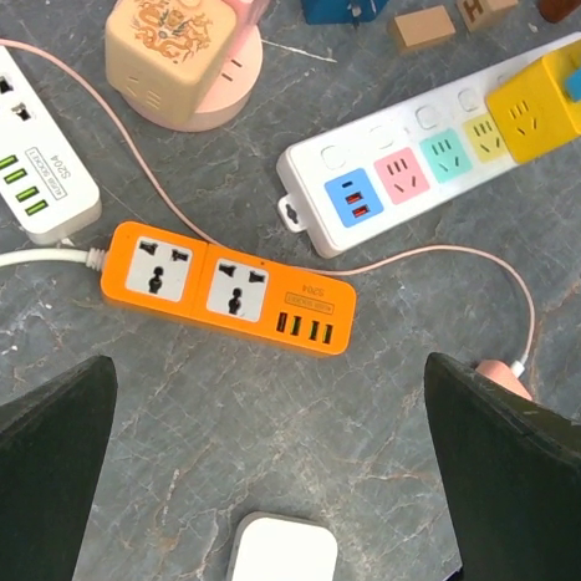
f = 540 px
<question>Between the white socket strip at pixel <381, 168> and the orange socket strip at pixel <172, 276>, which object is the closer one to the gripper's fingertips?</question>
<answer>the orange socket strip</answer>
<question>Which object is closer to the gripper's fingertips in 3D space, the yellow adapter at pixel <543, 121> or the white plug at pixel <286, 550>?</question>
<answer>the white plug</answer>
